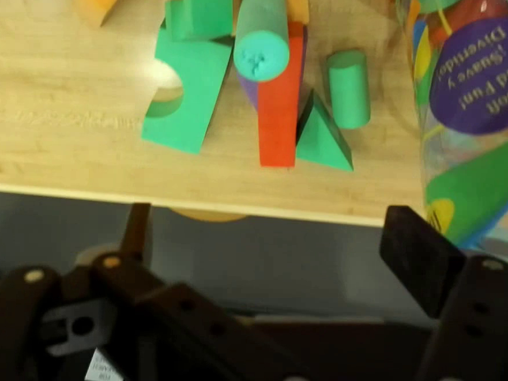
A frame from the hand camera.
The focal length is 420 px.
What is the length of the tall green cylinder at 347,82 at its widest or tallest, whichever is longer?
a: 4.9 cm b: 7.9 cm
b
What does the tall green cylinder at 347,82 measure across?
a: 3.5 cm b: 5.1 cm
a
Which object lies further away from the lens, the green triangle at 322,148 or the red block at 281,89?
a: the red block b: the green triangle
b
